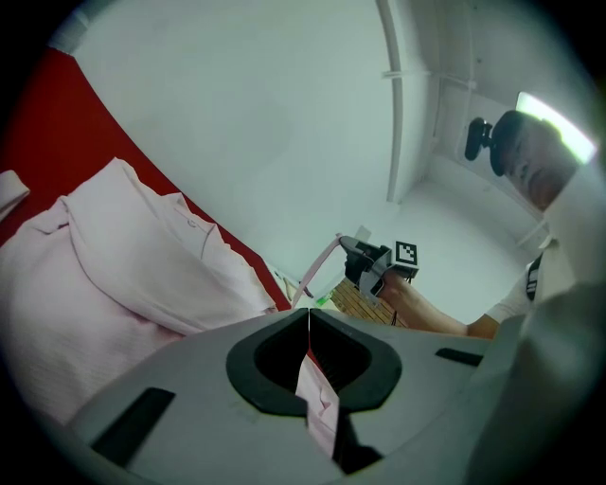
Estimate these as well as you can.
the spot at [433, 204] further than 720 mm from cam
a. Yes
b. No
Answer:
a
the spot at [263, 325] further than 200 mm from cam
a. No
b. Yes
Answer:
a
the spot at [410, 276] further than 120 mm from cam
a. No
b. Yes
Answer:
b
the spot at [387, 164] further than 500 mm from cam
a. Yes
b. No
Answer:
a
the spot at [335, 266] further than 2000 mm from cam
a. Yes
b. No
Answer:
b
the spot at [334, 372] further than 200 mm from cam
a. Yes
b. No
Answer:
b
